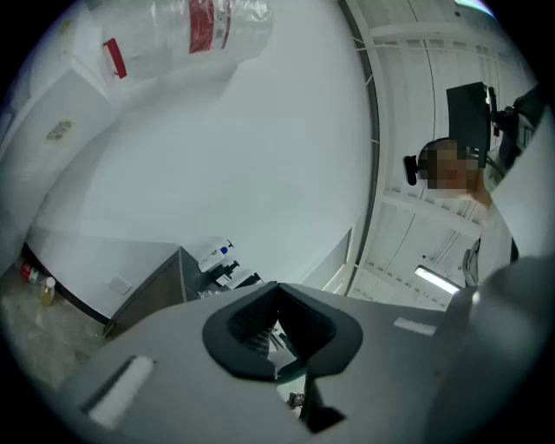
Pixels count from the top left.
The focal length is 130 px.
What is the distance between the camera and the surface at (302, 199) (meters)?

Roughly 0.794 meters.

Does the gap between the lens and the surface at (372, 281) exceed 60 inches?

Yes.

